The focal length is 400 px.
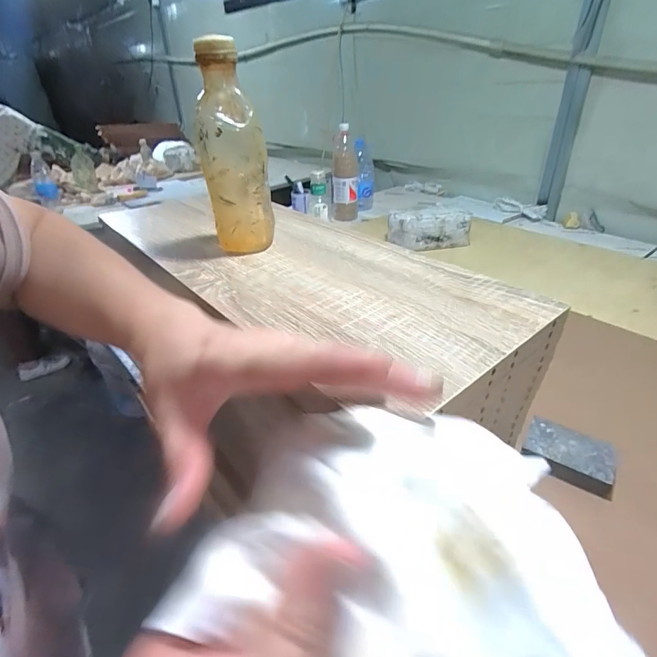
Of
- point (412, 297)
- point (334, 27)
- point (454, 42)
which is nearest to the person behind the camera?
point (412, 297)

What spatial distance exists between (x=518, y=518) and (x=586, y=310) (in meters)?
0.811

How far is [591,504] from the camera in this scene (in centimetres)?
47.1

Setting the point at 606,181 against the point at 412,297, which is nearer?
the point at 412,297

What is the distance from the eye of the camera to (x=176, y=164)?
2336 mm

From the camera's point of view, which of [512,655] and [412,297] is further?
[412,297]

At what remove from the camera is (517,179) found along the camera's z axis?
1518 mm

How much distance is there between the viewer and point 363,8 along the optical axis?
68.03 inches

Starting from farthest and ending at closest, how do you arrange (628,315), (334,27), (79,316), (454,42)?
1. (334,27)
2. (454,42)
3. (628,315)
4. (79,316)

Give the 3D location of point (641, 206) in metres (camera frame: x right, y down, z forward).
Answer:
(0.949, -0.372, 1.215)

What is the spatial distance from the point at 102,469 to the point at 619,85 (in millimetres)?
2576

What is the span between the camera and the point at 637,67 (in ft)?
3.536

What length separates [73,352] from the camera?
246.2cm

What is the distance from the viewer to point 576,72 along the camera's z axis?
1179 millimetres

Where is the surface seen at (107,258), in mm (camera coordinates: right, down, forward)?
(-176, -56, 323)

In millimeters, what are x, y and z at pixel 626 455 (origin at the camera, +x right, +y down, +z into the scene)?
(378, 161, 512)

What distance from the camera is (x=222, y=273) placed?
430 millimetres

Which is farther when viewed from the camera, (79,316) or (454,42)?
(454,42)

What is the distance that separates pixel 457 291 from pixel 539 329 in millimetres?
84

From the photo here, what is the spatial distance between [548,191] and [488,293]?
1283 mm

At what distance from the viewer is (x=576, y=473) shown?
48.6 centimetres

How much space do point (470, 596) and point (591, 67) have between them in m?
1.469

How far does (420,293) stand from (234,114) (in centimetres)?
26.1
